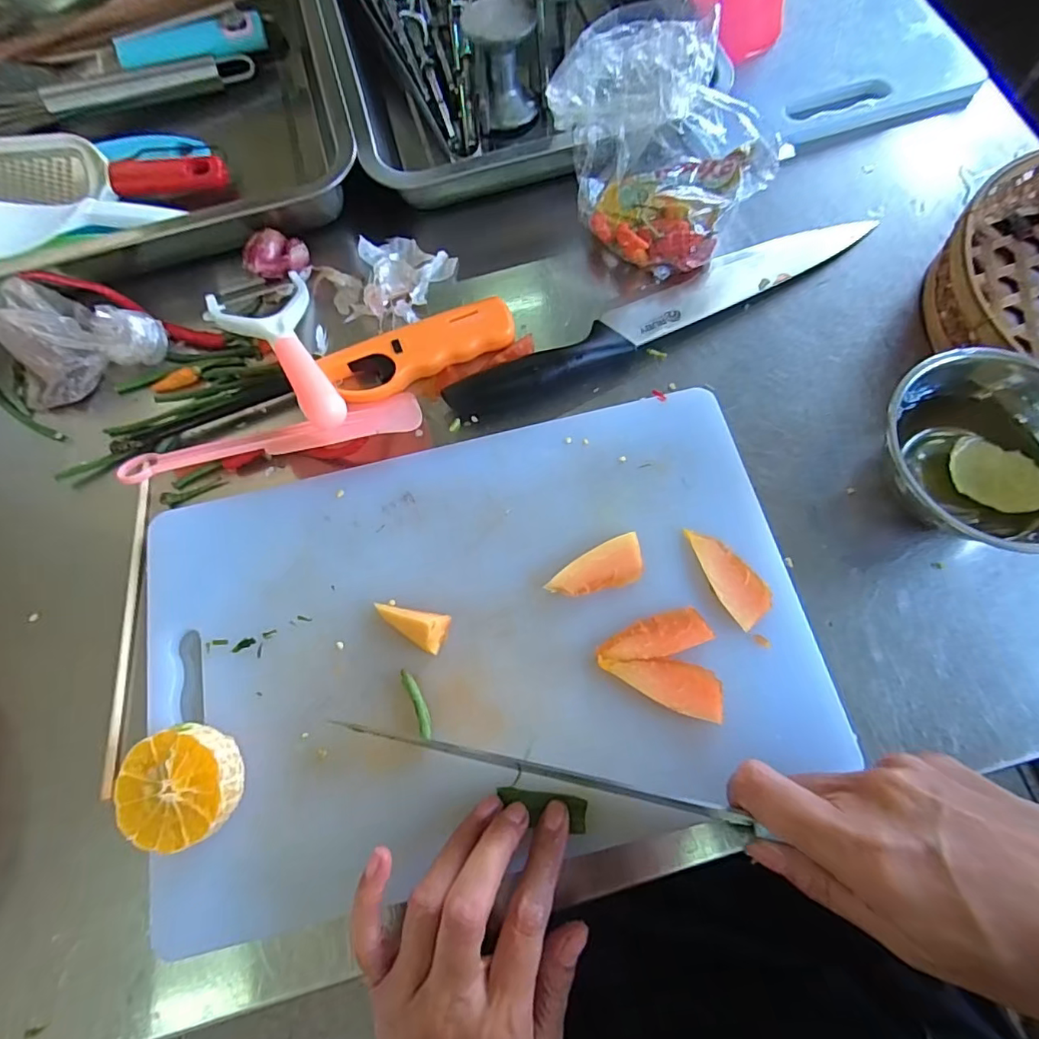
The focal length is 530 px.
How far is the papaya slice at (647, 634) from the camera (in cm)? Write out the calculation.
Edges: (596, 656), (706, 622)
Physical span ≈ 6.0 cm
Apparent span = √((706 - 596)² + (656 - 622)²) = 115 px
Distance from the camera = focal length × physical span / apparent span = 530 × 6.0 / 115 = 27.7 cm
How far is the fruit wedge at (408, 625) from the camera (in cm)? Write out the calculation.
Edges: (374, 606), (451, 621)
Physical span ≈ 4.2 cm
Apparent span = √((451 - 374)² + (621 - 606)²) = 78 px
Distance from the camera = focal length × physical span / apparent span = 530 × 4.2 / 78 = 28.5 cm
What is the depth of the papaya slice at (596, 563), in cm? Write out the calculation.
Edges: (546, 590), (641, 552)
Physical span ≈ 5.6 cm
Apparent span = √((641 - 546)² + (590 - 552)²) = 102 px
Distance from the camera = focal length × physical span / apparent span = 530 × 5.6 / 102 = 29.1 cm
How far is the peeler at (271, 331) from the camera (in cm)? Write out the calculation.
Edges: (290, 273), (339, 423)
Physical span ≈ 10.0 cm
Apparent span = √((339 - 290)² + (423 - 273)²) = 158 px
Distance from the camera = focal length × physical span / apparent span = 530 × 10.0 / 158 = 33.5 cm
